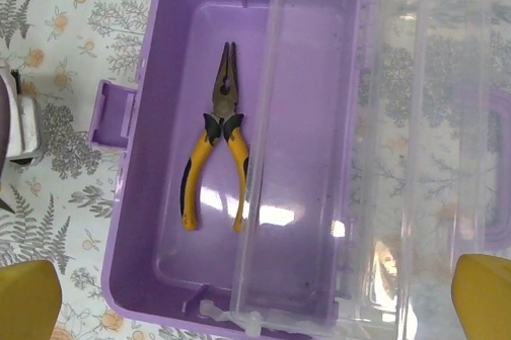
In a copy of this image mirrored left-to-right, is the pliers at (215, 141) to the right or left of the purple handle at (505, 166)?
right
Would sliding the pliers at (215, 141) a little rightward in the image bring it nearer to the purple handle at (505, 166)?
yes
